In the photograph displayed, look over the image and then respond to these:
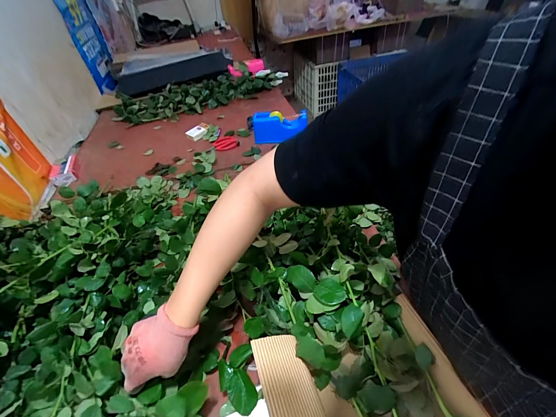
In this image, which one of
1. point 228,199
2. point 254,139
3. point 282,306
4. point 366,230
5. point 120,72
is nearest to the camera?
point 228,199

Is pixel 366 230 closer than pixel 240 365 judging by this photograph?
No

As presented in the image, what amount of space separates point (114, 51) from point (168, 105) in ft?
4.716

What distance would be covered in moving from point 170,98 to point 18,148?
724mm

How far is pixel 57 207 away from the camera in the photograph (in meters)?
0.566

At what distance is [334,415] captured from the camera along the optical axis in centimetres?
32.6

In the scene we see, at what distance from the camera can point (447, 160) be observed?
20.8 cm

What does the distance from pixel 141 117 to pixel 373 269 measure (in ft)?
4.556

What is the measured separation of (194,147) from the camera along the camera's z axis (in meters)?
1.072

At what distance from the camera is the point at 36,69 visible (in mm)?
1074

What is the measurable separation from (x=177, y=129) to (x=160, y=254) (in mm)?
793

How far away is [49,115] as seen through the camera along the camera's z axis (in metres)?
1.114

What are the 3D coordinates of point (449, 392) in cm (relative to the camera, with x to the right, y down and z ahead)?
(19.7, 21.1, 31.4)

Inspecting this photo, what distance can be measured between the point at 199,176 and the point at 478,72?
0.825 meters

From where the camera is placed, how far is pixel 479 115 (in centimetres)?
18.8

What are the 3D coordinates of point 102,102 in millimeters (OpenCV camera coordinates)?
(-1071, -648, 1667)

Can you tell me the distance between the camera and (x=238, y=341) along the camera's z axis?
0.525 m

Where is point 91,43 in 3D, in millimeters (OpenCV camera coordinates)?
(-1237, -1092, 1813)

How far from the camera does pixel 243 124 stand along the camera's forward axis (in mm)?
1415

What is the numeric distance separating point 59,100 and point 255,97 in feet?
3.045

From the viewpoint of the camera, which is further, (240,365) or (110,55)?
(110,55)

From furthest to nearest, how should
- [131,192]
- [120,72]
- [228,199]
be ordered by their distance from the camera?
[120,72]
[131,192]
[228,199]
